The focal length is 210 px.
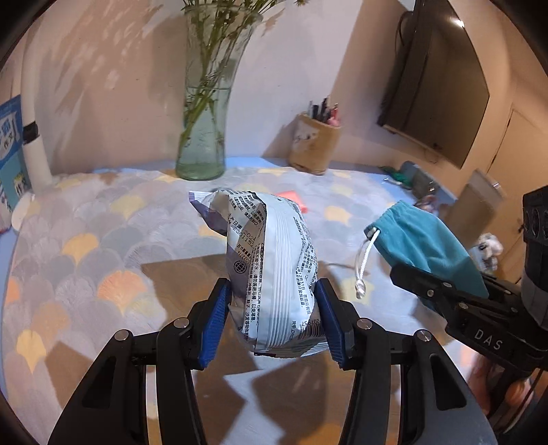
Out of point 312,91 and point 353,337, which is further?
point 312,91

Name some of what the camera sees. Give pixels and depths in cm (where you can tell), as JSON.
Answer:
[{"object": "pouch", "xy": [425, 243], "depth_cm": 14.7}, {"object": "patterned tablecloth", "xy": [86, 240]}, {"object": "white crinkled snack packet", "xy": [274, 264], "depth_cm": 9.9}]

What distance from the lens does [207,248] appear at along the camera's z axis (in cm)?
23.3

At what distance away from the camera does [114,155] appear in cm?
30.2

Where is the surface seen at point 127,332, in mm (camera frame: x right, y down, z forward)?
(-59, 42, 63)

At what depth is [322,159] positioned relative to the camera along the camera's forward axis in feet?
1.37

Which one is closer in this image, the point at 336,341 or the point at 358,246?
the point at 336,341

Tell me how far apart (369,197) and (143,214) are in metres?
0.43

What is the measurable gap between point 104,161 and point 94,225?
184 millimetres

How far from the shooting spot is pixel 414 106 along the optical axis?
38.6 centimetres

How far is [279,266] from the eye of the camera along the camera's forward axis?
0.10 m

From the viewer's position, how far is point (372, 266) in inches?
10.77

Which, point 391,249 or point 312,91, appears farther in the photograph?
point 312,91

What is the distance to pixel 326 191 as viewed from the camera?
39.0 centimetres

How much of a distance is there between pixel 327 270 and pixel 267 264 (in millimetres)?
171

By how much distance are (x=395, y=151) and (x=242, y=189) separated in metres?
0.63

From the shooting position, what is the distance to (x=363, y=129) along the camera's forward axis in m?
0.52

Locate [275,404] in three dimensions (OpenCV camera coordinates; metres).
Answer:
(0.003, 0.144, 0.128)
